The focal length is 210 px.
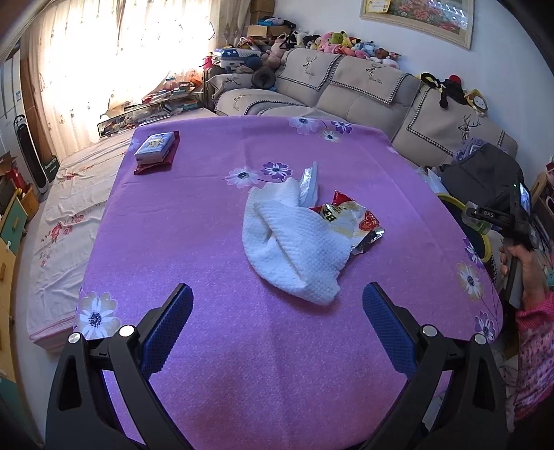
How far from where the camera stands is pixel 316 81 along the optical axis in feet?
4.864

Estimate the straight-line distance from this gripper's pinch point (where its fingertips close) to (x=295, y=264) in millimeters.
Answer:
48

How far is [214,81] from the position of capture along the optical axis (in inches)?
67.25

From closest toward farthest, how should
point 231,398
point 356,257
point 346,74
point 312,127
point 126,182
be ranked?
point 231,398, point 356,257, point 126,182, point 312,127, point 346,74

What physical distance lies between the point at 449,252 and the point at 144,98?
9.483 feet

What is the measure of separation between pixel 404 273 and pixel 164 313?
0.247 metres

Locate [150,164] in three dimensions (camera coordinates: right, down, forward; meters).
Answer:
(-0.209, -0.106, 0.302)

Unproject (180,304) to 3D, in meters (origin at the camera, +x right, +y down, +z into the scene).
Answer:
(-0.046, 0.037, 0.093)

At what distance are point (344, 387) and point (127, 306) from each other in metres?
0.210

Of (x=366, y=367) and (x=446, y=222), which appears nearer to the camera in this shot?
(x=366, y=367)

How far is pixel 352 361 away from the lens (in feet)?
0.496

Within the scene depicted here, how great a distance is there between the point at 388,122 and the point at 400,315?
1.475 meters

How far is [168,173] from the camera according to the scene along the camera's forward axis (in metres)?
0.301

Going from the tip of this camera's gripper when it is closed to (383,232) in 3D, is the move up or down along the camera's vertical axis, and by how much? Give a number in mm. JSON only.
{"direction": "up", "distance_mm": 29}

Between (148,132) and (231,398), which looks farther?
(148,132)

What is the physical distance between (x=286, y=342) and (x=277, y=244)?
3.57 inches

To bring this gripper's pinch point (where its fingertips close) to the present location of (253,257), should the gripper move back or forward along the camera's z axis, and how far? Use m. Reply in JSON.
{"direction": "forward", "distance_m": 0.066}

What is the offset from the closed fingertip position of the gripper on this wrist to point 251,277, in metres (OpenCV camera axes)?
(-0.022, 0.013, 0.070)

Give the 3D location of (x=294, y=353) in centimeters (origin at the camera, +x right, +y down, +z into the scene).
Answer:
(1.6, 10.4, 15.5)

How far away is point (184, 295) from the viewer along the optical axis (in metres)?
0.098

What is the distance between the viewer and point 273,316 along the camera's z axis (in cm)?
17.5

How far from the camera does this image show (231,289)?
0.622 feet

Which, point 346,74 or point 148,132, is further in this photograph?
point 346,74

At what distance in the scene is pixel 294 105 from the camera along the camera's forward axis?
1.404 m

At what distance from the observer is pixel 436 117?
880 mm

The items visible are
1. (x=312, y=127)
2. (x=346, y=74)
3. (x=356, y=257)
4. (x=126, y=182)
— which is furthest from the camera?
(x=346, y=74)

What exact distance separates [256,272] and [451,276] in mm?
269
